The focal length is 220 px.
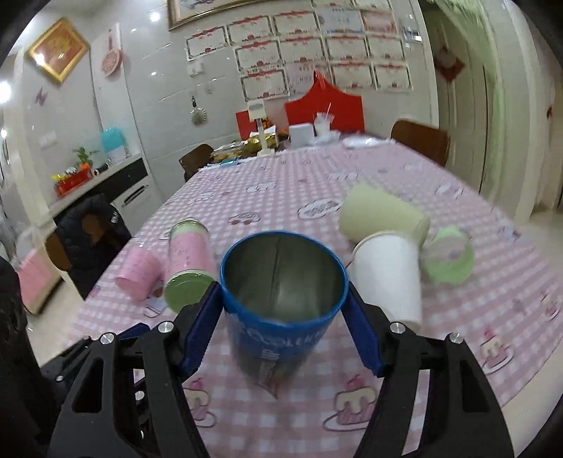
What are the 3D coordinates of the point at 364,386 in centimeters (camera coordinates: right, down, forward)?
(6.9, 12.9, 13.6)

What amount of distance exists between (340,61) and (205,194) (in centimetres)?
113.5

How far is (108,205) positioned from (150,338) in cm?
109.8

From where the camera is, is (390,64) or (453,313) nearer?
(453,313)

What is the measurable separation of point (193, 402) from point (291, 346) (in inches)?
5.42

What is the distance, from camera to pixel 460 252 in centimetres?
19.5

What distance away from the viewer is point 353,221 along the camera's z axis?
251mm

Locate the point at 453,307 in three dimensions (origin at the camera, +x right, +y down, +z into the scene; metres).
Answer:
(0.186, 0.083, 0.168)

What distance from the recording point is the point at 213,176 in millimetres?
722

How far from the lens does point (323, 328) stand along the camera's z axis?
0.331ft

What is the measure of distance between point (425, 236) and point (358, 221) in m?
0.085

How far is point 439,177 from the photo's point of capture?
425 millimetres

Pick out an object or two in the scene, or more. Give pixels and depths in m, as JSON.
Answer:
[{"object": "cream cup", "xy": [379, 215], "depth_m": 0.229}, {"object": "table", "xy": [282, 190], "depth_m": 0.498}, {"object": "white cup", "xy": [390, 274], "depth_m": 0.162}, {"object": "blue cup", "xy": [282, 299], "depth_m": 0.150}]

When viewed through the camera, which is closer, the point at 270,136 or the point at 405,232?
the point at 405,232

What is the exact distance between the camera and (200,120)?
1.199 metres

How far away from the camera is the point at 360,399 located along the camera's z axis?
0.127 meters

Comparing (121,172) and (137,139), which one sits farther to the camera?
(137,139)

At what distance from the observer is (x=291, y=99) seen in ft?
3.694
